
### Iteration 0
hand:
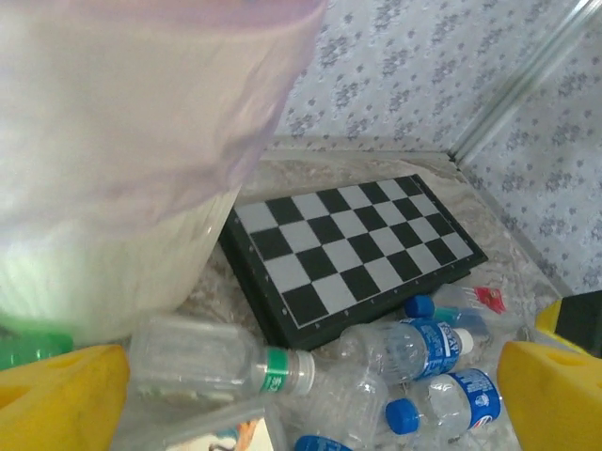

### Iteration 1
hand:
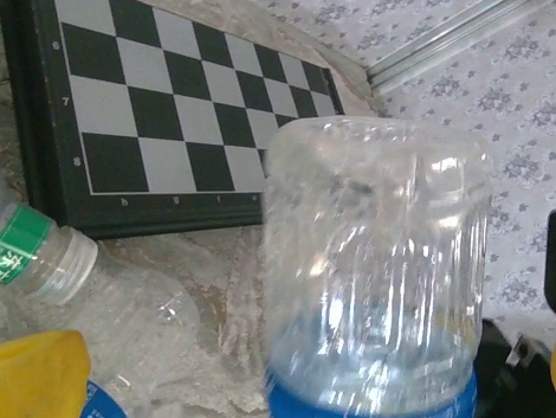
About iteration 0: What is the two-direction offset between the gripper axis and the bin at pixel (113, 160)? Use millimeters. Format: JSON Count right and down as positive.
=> {"right_mm": -82, "down_mm": -31}

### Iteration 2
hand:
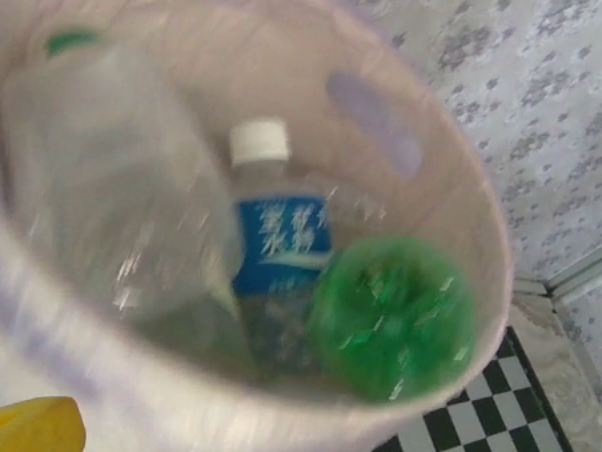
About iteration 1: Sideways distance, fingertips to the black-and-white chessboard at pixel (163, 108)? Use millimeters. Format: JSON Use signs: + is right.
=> {"right_mm": -113}
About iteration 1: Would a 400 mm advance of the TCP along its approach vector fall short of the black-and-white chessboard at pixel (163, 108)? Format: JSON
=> {"estimate": false}
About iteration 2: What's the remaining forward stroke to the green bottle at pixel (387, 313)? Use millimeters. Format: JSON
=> {"estimate_mm": 83}
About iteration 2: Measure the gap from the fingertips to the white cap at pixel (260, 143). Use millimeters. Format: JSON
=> {"estimate_mm": 208}
